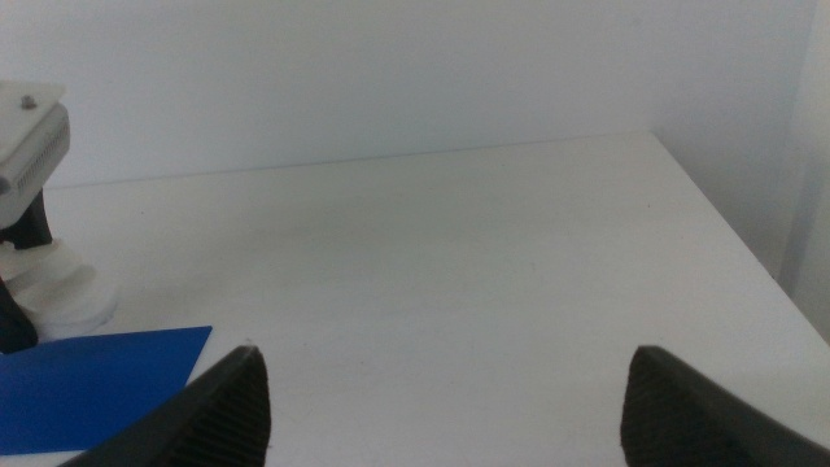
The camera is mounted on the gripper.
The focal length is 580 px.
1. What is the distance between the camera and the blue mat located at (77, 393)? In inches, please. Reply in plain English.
About 14.3 inches.
